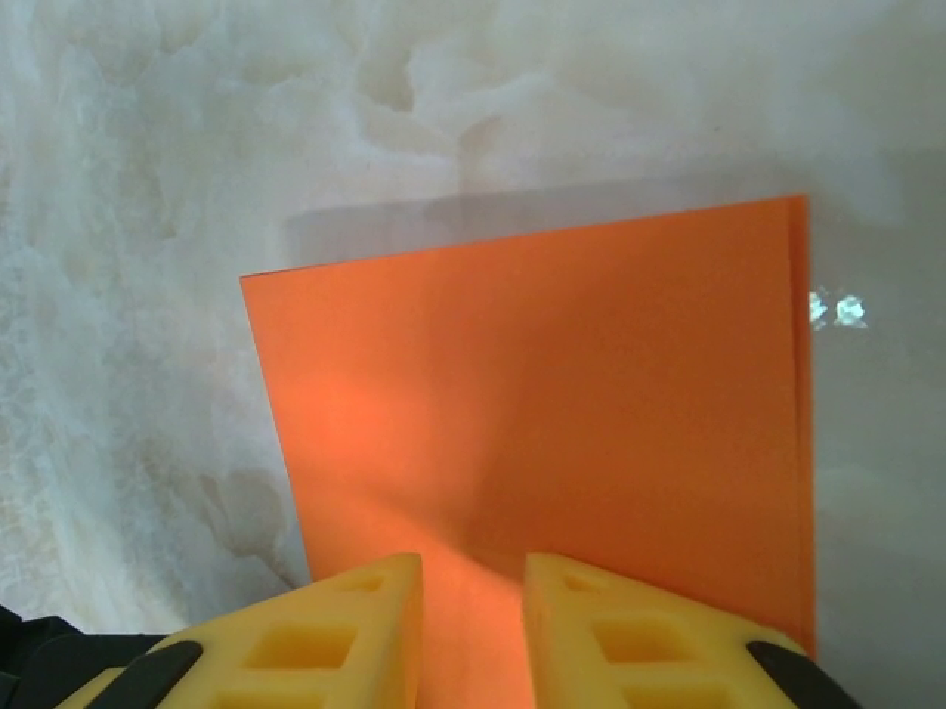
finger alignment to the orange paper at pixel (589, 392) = right by 1.5 cm / up by 3.3 cm
